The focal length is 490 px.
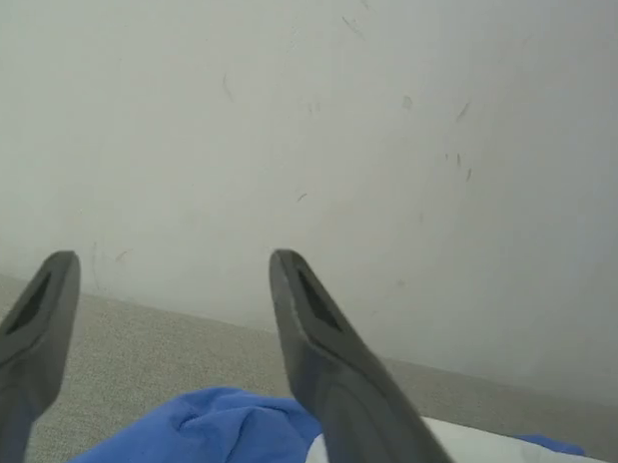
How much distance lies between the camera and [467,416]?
46.1 cm

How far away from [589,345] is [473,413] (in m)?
0.344

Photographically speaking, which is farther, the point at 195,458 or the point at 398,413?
the point at 195,458

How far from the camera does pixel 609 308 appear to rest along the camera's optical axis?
71.8 centimetres

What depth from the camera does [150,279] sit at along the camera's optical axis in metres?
0.613

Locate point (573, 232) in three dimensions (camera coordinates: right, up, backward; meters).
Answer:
(0.312, -0.002, -0.671)

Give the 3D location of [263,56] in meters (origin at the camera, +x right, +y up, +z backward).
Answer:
(-0.050, 0.192, -0.539)

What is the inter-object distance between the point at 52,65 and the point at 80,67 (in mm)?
32

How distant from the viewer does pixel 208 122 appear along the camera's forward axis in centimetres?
55.4

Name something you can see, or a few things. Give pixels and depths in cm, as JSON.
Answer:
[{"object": "pale wall", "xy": [155, 48], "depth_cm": 51.7}]

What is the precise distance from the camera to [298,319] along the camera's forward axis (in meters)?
0.086

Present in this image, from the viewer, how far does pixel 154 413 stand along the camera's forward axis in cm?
28.1

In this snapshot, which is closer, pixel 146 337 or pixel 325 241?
pixel 146 337

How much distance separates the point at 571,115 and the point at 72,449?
0.609 m

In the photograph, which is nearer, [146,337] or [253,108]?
[146,337]

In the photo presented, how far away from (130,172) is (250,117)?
156 mm

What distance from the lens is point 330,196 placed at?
0.609 m

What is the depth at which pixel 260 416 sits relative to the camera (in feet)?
1.017
